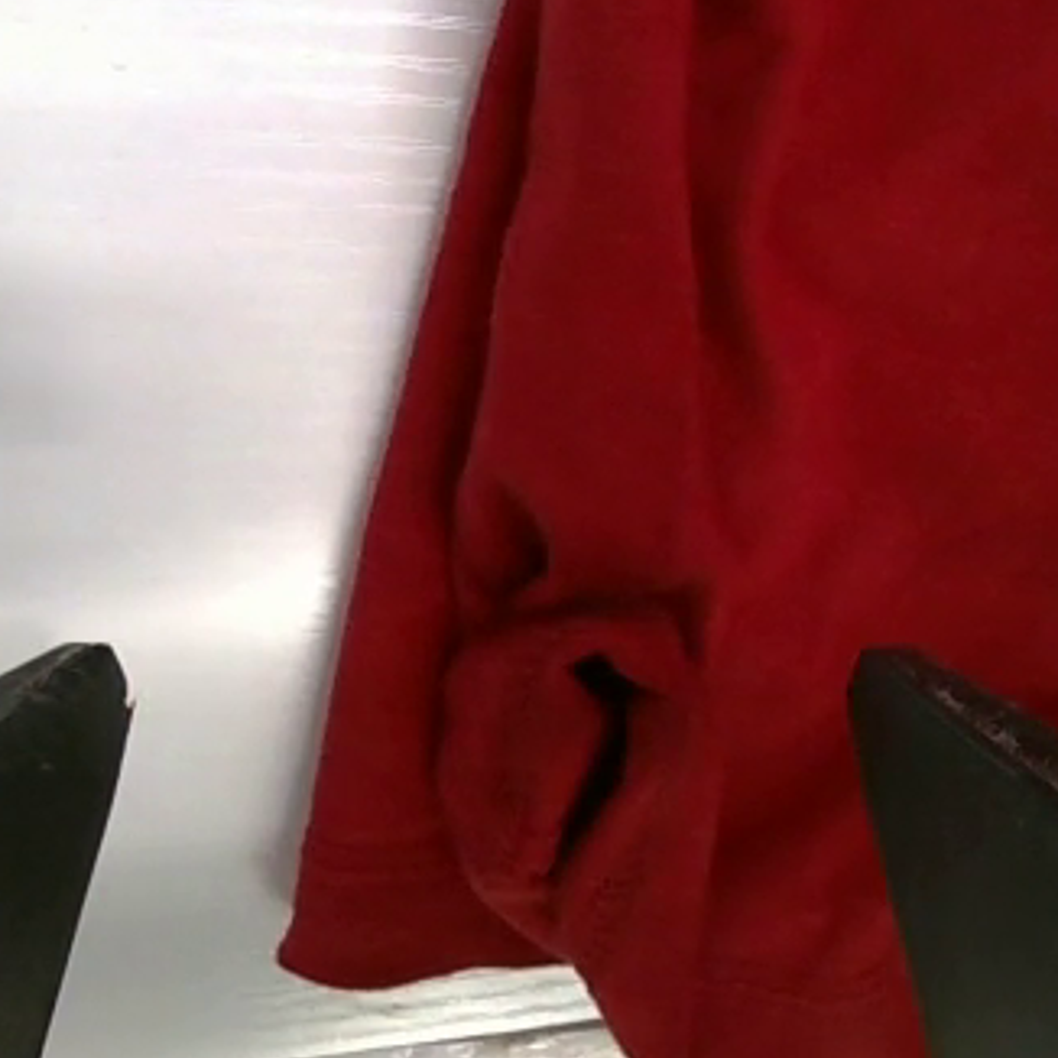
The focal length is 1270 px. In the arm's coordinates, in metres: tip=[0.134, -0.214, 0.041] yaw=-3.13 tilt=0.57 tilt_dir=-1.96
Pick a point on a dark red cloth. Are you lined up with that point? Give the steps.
Dark red cloth: pixel (1010, 141)
Spot straight below the gripper: (445, 589)
Offset right in the image ≈ 0.077 m
Offset up in the image ≈ 0.056 m
Image right, in the arm's axes = (cos(yaw), sin(yaw)) = (cos(-3.13), sin(-3.13)) = (-1.000, -0.012)
Image up, in the arm's axes = (-sin(yaw), cos(yaw)) = (0.012, -1.000)
Move = offset right * image right + offset up * image up = 0.077 * (-1.000, -0.012) + 0.056 * (0.012, -1.000) = (-0.076, -0.057) m
New position = tip + move = (0.134, -0.214) + (-0.076, -0.057) = (0.058, -0.271) m
Length of the move = sqrt((-0.076)^2 + (-0.057)^2) = 0.095 m
Lined up (within 0.02 m)? 0.095 >= 0.02, so no
